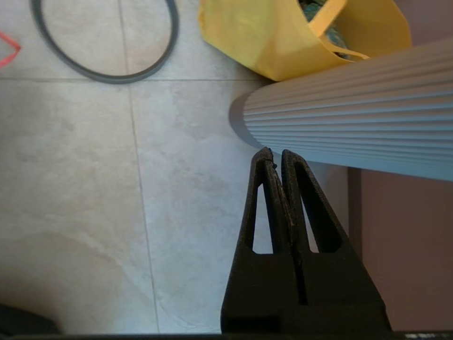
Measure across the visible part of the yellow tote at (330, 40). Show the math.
Real size ≈ 39.8 cm
Edges: (205, 40), (411, 40)
Size in pixels = 411 - 205 = 206 px
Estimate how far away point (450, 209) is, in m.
0.629
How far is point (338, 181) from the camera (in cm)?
89.0
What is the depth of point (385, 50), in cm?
53.1
